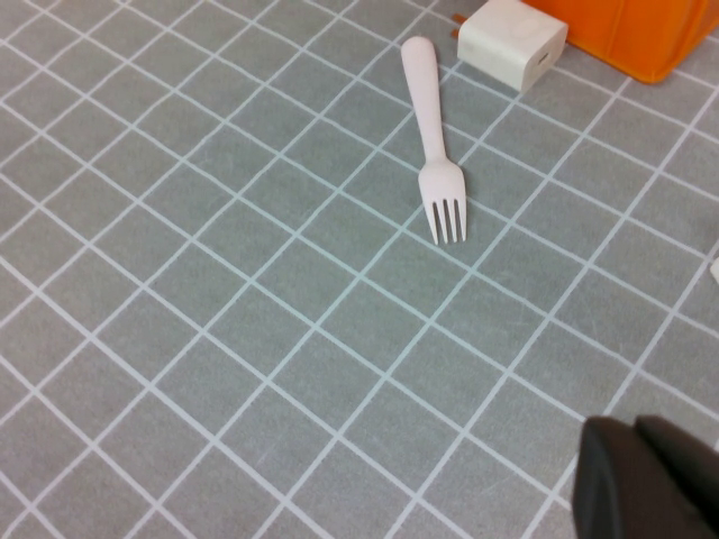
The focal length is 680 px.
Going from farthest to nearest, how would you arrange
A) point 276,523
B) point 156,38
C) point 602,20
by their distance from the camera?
point 156,38 > point 602,20 > point 276,523

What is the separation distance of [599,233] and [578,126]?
78mm

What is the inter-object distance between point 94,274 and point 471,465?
0.240 metres

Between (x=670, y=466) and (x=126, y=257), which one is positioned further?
(x=126, y=257)

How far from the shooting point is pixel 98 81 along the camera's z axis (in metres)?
0.477

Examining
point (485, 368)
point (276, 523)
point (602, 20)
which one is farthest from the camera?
point (602, 20)

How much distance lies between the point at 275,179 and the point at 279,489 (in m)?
0.190

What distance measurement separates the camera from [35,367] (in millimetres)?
377

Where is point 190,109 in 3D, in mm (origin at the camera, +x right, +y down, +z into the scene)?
(-112, -117, 458)

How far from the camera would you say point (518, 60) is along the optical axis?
42.7 cm

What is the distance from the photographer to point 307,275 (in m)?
0.391

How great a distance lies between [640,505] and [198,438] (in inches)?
11.54

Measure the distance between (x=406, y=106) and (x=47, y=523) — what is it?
31.7cm

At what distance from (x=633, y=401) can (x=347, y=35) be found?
1.004 ft

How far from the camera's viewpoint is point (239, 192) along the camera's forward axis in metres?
0.423

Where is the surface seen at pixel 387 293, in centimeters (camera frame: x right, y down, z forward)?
(1.7, 0.5, 38.2)

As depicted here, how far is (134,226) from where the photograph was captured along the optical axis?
41.7 cm

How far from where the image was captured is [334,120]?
0.445m

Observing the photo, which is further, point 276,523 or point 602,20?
point 602,20

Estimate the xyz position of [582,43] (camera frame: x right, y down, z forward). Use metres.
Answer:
(0.147, -0.158, 0.450)

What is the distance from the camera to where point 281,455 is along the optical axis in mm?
343

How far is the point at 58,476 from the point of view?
0.346 metres
